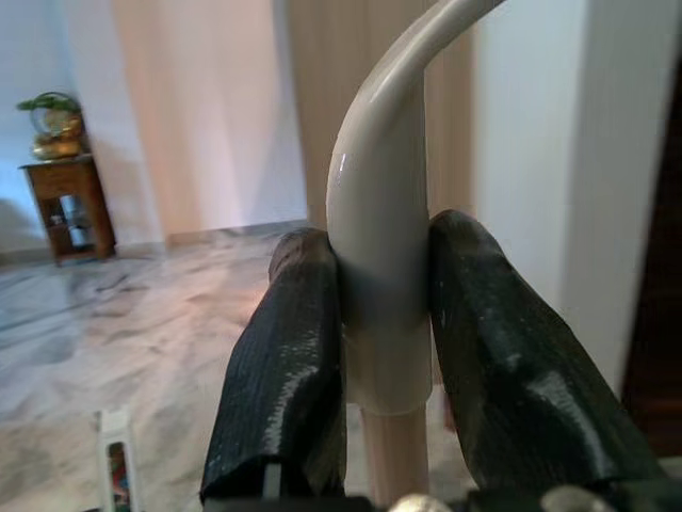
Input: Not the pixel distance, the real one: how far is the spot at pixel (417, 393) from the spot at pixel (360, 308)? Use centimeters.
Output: 2.8 centimeters
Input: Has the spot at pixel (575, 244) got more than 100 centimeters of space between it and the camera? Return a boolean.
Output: false
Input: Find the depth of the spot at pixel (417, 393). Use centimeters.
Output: 10.0 centimeters
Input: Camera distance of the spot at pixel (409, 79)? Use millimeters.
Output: 69 millimeters
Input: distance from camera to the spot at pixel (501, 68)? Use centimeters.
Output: 87.8 centimeters
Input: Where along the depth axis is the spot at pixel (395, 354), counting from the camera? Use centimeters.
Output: 9.2 centimeters
